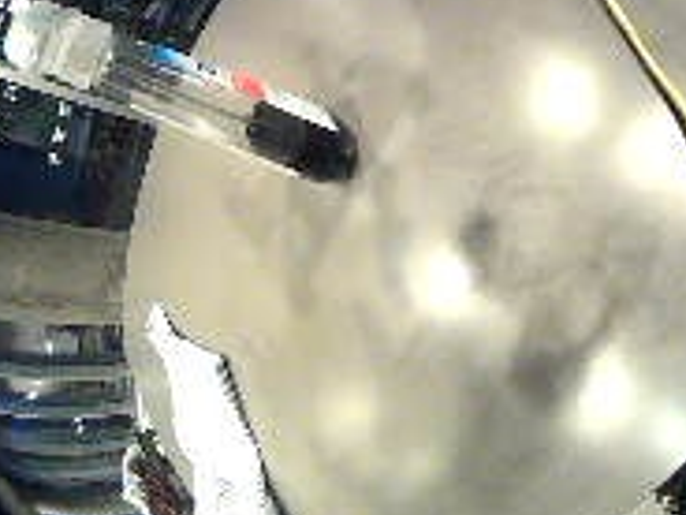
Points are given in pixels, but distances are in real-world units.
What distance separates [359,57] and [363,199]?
0.13m

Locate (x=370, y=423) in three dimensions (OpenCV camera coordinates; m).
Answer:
(0.016, 0.129, 0.207)

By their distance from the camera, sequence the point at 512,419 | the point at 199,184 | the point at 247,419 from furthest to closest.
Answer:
the point at 199,184 > the point at 247,419 > the point at 512,419

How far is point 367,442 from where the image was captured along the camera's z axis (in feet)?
0.69

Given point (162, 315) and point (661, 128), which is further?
point (162, 315)

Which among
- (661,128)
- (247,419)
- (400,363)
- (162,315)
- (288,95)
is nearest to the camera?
(661,128)

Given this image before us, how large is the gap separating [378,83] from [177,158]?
1.527 feet

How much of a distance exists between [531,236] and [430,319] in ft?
0.26

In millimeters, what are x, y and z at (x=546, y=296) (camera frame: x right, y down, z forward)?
(106, 26, 127)

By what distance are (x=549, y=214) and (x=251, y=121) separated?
0.17m

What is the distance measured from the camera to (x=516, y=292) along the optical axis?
13.8 cm

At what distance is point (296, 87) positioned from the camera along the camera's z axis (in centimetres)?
26.1

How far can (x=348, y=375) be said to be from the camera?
0.715ft

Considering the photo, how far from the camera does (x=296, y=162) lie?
16.7 cm

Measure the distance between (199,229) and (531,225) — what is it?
40.7cm

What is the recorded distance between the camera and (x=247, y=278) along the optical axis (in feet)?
1.00

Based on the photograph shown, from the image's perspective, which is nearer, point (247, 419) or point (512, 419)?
point (512, 419)

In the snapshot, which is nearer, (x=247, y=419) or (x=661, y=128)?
(x=661, y=128)

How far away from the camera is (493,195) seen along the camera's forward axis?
0.470 ft

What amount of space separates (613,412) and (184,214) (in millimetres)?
548

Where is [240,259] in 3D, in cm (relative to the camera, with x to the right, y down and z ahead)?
(-11.4, 0.5, 31.5)

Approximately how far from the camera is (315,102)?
0.24 metres

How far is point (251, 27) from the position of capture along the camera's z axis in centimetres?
35.4
